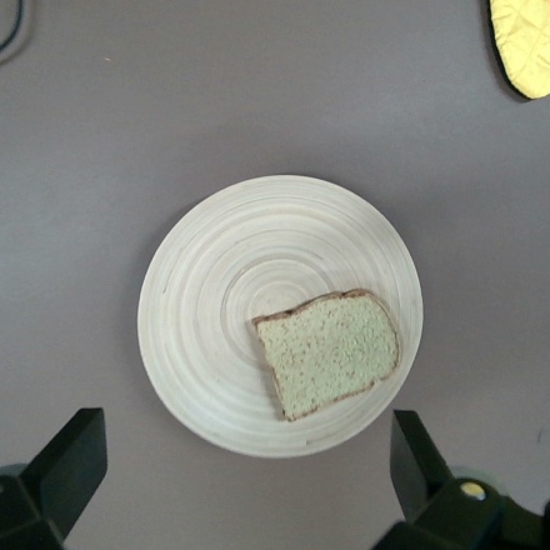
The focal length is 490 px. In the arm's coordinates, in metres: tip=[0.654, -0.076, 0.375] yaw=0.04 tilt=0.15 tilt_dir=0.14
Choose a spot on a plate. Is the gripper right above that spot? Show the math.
Plate: at (214, 275)
Going straight down, the gripper lands at: (220, 289)
Offset right in the picture ≈ -0.006 m
Offset up in the picture ≈ 0.015 m
Picture right, in the arm's axes = (cos(yaw), sin(yaw)) = (cos(0.04), sin(0.04)) = (0.999, 0.040)
Picture up, in the arm's axes = (-sin(yaw), cos(yaw)) = (-0.040, 0.999)
Move = offset right · picture right + offset up · picture up = -0.006 · (0.999, 0.040) + 0.015 · (-0.040, 0.999) = (-0.007, 0.015) m
Goal = tip + move = (0.654, -0.076) + (-0.007, 0.015) = (0.647, -0.061) m
Length of the move = √((-0.007)² + 0.015²) = 0.017 m
Lined up (within 0.02 m)? 0.017 < 0.02, so yes
